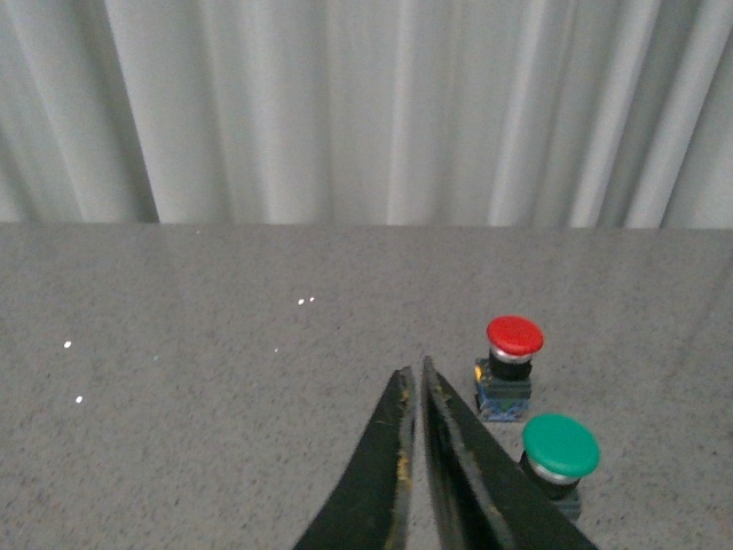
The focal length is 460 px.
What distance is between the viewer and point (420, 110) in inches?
22.01

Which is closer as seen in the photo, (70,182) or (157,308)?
(157,308)

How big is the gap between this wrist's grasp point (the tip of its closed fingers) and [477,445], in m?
0.03

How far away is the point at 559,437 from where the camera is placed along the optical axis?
236 mm

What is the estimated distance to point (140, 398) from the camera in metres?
0.36

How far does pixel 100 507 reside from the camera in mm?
284

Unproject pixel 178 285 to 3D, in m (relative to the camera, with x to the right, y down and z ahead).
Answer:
(-0.211, 0.005, 0.513)

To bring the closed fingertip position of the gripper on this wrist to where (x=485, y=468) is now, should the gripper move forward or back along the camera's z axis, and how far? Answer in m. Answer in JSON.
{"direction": "back", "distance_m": 0.033}

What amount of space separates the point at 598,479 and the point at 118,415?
350 mm

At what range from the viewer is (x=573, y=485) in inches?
9.31

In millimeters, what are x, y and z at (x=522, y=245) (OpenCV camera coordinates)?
(205, -47, 598)

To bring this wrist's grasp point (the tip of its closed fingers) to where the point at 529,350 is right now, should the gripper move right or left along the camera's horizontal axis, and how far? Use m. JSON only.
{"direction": "right", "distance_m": 0.098}

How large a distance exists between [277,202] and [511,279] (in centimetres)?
32.4

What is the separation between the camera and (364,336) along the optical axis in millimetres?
432

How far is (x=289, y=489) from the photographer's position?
29.4 cm

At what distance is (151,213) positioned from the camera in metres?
0.68

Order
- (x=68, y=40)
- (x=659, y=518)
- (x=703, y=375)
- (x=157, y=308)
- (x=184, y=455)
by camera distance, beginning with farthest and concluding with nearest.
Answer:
(x=68, y=40)
(x=157, y=308)
(x=703, y=375)
(x=184, y=455)
(x=659, y=518)

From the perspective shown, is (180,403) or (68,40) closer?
(180,403)

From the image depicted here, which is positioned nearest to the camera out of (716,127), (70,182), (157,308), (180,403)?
(180,403)

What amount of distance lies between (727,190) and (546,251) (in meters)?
0.26

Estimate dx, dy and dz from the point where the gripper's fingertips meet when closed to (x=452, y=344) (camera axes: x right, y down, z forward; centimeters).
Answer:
(7.0, 3.9, 31.9)

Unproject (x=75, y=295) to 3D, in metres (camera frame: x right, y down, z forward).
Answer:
(-0.320, 0.015, 0.498)

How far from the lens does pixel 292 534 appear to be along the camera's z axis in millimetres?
269

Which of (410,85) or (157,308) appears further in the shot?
(410,85)

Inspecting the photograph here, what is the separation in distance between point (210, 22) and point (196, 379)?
41.4 centimetres

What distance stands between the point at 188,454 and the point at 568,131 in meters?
0.56

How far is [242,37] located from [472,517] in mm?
586
